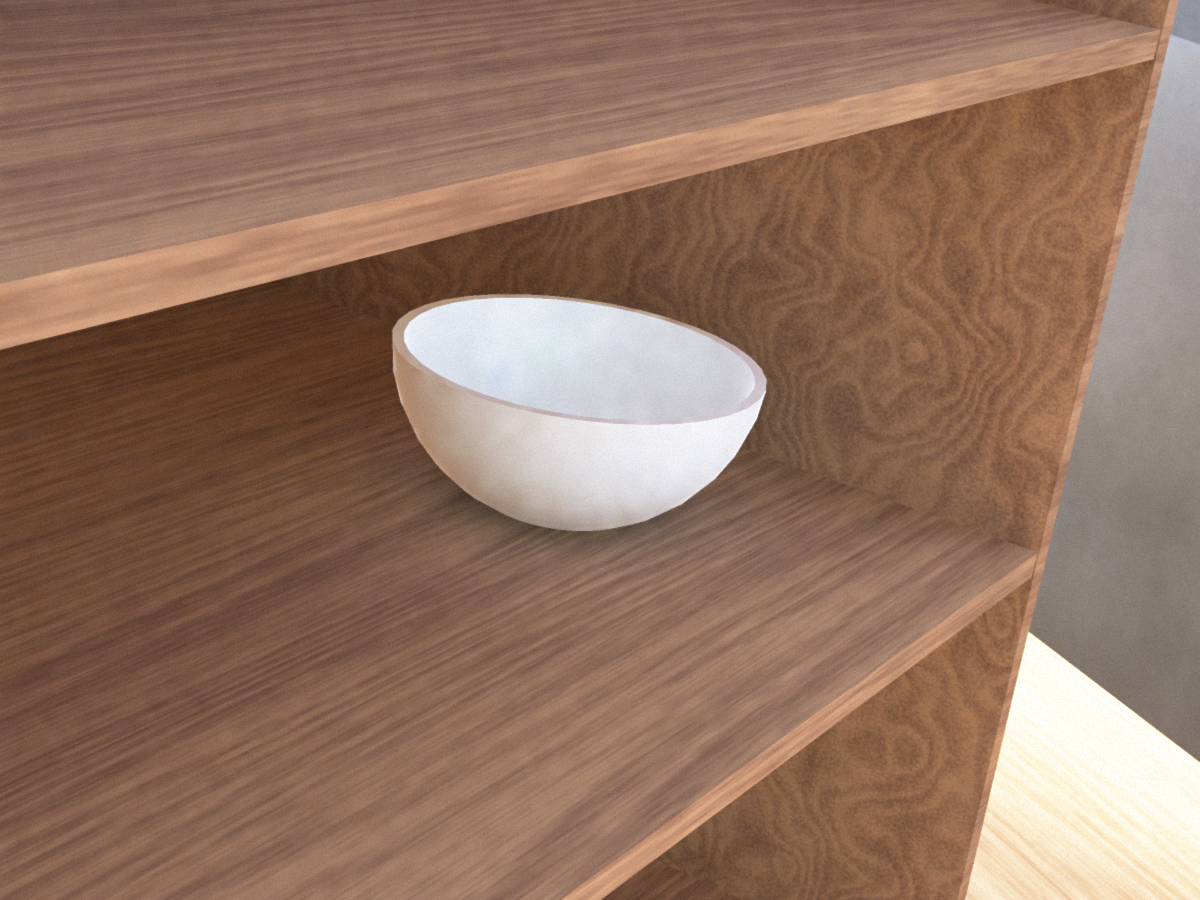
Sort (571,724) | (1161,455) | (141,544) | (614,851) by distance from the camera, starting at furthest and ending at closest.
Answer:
1. (1161,455)
2. (141,544)
3. (571,724)
4. (614,851)

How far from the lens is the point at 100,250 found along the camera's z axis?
0.230m

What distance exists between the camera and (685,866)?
2.119ft

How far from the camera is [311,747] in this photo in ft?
1.350

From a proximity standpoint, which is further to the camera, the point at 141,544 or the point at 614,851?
the point at 141,544

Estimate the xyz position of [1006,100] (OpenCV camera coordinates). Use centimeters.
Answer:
(10.2, -8.8, 53.4)

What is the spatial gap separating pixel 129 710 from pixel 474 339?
0.592ft

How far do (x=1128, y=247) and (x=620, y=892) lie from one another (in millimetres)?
494

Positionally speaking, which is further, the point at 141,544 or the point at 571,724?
the point at 141,544

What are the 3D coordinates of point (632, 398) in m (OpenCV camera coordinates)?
(0.009, -0.014, 0.572)

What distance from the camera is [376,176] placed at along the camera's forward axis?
27.6 cm

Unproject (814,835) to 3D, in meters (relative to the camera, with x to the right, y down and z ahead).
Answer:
(0.062, 0.112, 0.617)

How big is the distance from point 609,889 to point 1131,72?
24.8 centimetres

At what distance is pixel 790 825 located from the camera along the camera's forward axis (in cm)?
62.1

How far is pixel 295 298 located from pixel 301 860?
0.321 meters

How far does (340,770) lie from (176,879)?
49mm

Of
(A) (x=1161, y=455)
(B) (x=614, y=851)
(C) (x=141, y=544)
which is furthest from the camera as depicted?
(A) (x=1161, y=455)

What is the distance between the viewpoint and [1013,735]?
0.778 metres

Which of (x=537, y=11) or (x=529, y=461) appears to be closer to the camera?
(x=537, y=11)

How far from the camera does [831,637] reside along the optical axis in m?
0.491

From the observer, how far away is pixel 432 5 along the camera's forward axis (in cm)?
39.9

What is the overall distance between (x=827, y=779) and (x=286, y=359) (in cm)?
19.8

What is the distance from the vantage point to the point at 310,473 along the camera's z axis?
0.538 metres
